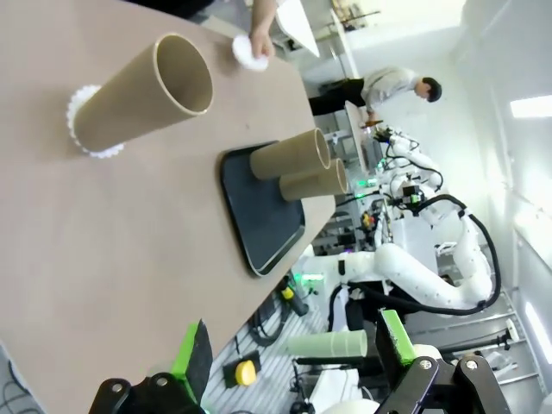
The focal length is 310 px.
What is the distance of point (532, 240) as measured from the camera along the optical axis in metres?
2.632

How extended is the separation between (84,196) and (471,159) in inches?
207.51

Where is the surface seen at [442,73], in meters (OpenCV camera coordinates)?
(2.688, -2.225, 4.237)

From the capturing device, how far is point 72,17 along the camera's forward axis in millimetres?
302

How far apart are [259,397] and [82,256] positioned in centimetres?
68.8

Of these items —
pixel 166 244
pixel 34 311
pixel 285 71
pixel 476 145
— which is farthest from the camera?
pixel 476 145

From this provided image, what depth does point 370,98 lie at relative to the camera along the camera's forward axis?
8.113ft

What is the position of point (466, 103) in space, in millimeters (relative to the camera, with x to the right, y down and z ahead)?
(3054, -1740, 4180)

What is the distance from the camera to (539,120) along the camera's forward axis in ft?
6.543

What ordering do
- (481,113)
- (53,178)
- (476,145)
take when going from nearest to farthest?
(53,178)
(481,113)
(476,145)

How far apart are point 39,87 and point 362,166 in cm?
232.3

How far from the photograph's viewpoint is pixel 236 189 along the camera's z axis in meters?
0.611

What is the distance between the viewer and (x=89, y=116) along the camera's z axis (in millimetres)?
288

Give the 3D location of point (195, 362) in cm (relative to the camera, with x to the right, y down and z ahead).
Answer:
(-2.9, 5.5, 10.4)

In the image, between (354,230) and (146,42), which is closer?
(146,42)

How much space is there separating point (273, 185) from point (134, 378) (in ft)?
1.793

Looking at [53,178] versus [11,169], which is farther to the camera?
[53,178]

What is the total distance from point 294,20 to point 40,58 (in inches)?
53.63

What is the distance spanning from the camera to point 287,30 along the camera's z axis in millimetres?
1194

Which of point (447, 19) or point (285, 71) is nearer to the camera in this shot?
point (285, 71)

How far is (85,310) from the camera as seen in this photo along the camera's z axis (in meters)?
0.288

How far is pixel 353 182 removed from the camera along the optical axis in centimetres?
268.5

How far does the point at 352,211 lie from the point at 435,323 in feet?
7.755
